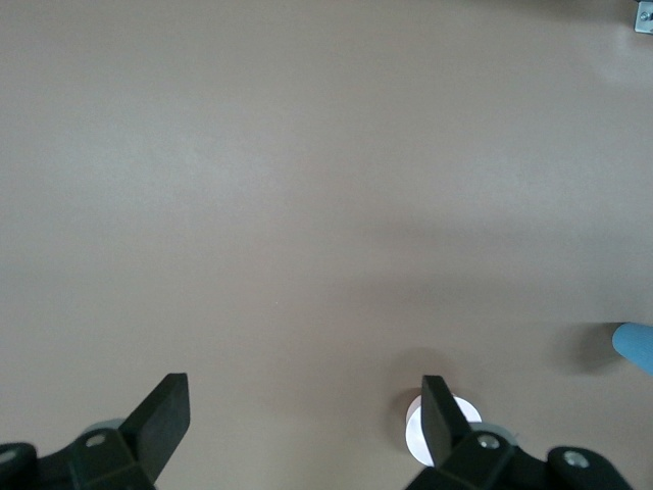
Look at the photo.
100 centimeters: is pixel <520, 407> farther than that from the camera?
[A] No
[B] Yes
A
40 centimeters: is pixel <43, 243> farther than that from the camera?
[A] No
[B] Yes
B
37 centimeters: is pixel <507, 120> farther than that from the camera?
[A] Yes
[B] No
A
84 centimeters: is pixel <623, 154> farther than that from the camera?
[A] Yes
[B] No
B
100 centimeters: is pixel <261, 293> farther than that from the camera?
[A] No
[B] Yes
A
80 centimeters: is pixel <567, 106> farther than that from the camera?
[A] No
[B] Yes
A
